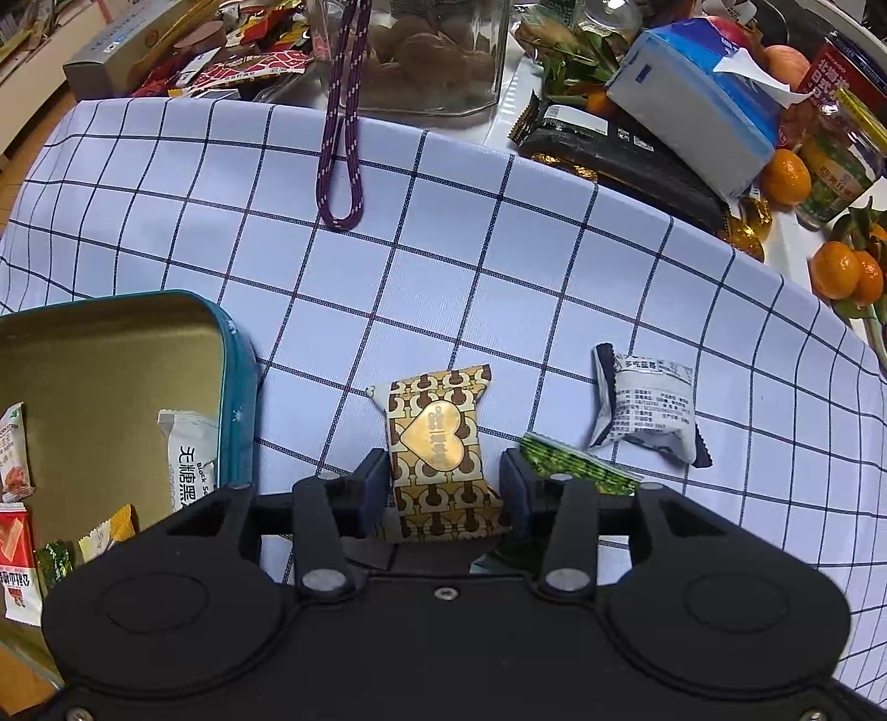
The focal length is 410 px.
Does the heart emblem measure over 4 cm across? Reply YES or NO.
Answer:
NO
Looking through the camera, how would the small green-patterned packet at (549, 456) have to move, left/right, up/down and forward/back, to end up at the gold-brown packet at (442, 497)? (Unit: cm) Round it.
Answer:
left 4 cm, down 1 cm, back 1 cm
